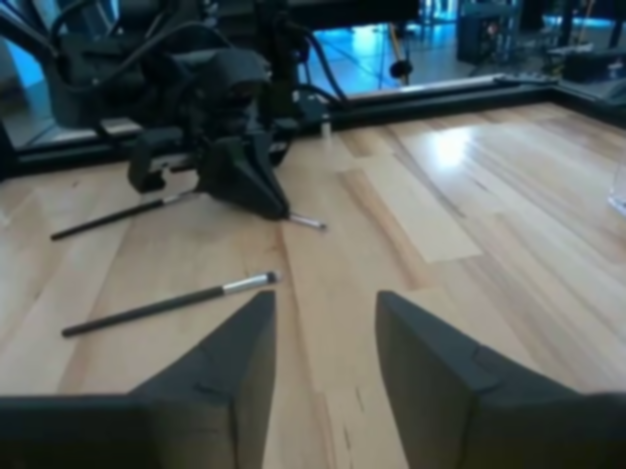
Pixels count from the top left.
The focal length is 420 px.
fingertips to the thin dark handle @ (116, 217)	34 centimeters
